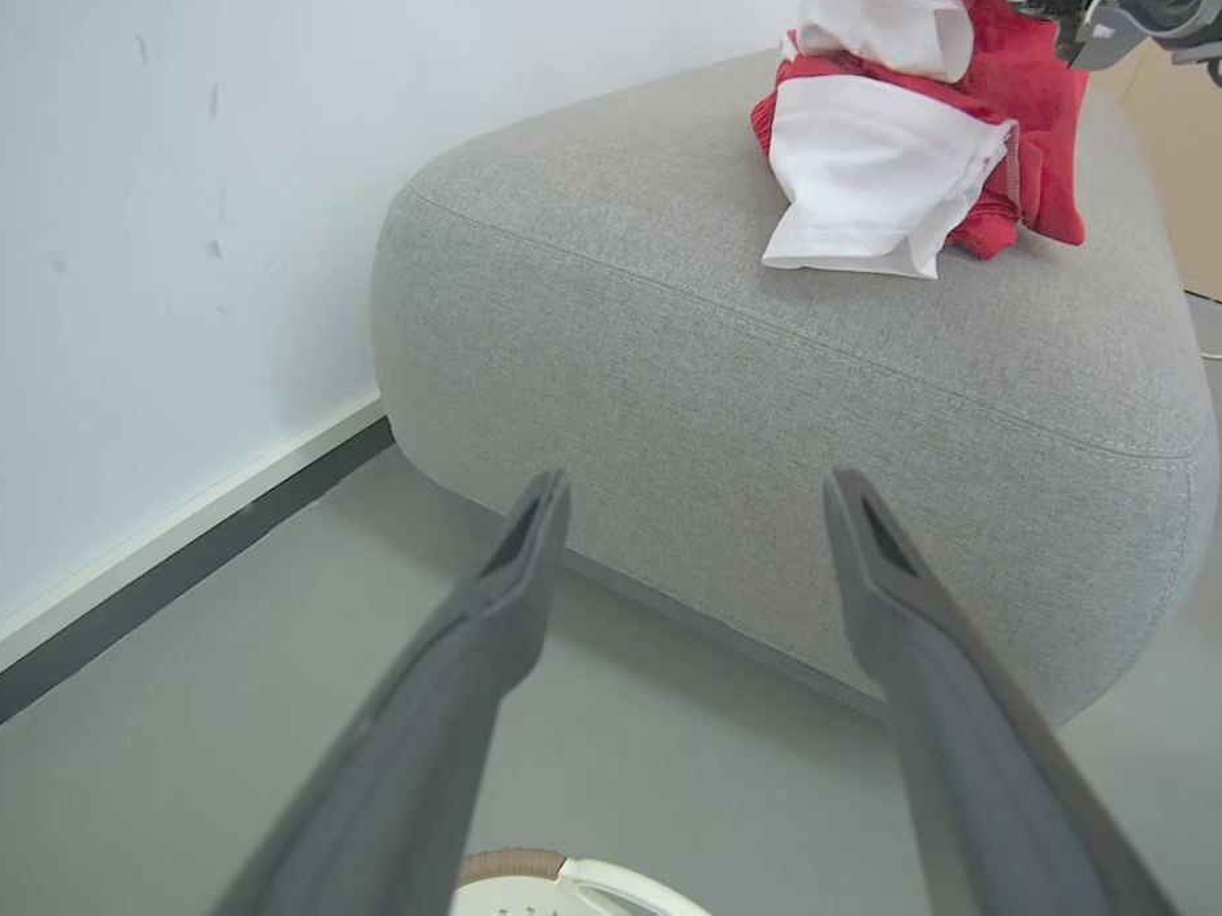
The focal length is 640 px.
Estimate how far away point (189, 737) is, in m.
0.427
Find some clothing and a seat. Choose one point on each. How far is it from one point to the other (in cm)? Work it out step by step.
Clothing: pixel (891, 165), depth: about 31.3 cm
Seat: pixel (771, 401), depth: about 34.3 cm
Difference in the image plane: about 12.8 cm
Depth difference = 34.3 - 31.3 = 3.0 cm
Distance = sqrt(difference in the image plane^2 + depth difference^2) = sqrt(12.8^2 + 3.0^2) = 13.1 cm
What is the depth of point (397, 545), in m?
0.568
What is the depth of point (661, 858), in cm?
41.9
